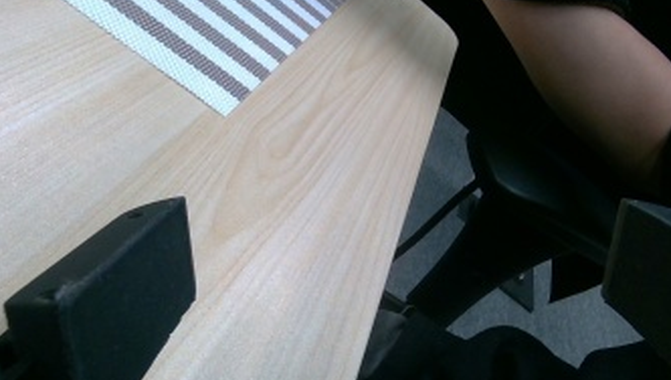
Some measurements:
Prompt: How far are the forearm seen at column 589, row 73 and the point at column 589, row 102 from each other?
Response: 2.3 centimetres

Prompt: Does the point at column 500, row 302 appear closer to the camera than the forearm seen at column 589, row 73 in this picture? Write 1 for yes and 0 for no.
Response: 0

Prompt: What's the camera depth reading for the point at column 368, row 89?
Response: 27.2 centimetres

